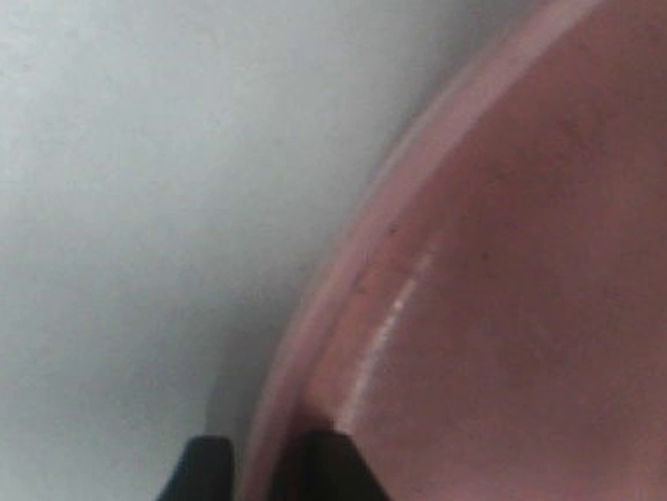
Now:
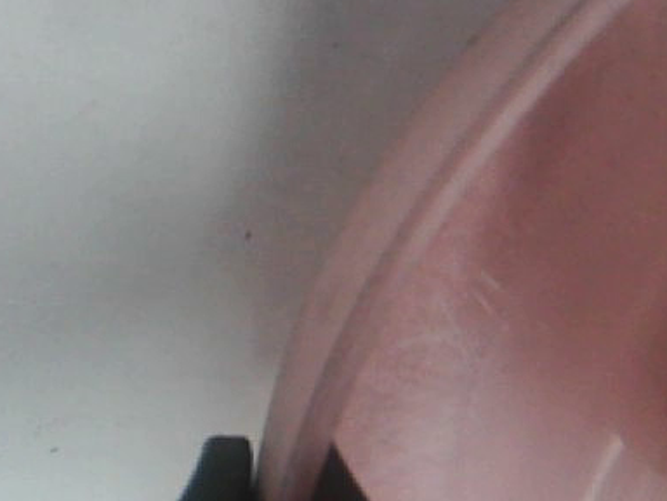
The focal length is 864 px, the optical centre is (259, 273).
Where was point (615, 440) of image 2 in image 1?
out of view
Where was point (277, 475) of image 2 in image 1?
on the gripper
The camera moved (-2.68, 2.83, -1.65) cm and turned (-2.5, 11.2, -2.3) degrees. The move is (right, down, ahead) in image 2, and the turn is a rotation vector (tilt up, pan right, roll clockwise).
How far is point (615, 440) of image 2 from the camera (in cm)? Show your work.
Match in image 1: out of view, so can't triangulate
Depth ≈ 13.0 cm
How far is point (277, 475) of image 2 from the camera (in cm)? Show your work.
Match in image 1: it moves with the camera, so can't triangulate
Depth ≈ 10.3 cm
